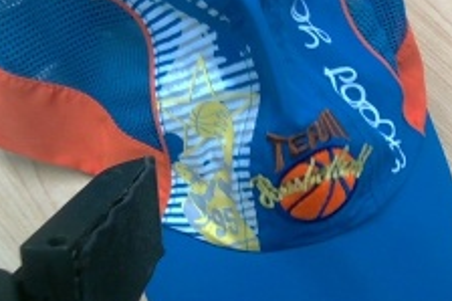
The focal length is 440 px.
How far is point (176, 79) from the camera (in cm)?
15.0
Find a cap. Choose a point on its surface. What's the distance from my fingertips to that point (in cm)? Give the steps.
Where the fingertips would meet: pixel (318, 178), depth ≈ 11.2 cm
Cap: pixel (200, 41), depth ≈ 14.8 cm
Ahead = object depth - fingertip depth = 14.8 - 11.2 = 3.6 cm
Right of the fingertips ≈ -3.7 cm
Down from the fingertips ≈ -4.4 cm
Distance = √(ahead² + right² + down²) = √(3.6² + (-3.7)² + (-4.4)²) = 6.8 cm
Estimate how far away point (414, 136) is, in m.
0.193
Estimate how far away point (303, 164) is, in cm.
14.2
